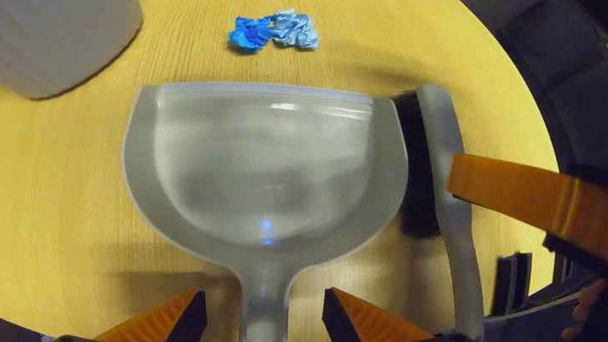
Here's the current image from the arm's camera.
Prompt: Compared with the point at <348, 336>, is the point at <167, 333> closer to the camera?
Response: Yep.

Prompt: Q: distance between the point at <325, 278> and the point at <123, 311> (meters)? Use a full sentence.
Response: The vector from the point at <325, 278> to the point at <123, 311> has a length of 0.161 metres.

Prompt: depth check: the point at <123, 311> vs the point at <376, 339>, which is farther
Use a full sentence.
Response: Between the point at <123, 311> and the point at <376, 339>, the object deeper in the scene is the point at <123, 311>.

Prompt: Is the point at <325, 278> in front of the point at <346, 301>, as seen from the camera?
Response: Nope.

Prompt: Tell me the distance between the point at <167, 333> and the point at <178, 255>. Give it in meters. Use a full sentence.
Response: The Euclidean distance from the point at <167, 333> to the point at <178, 255> measures 0.097 metres.

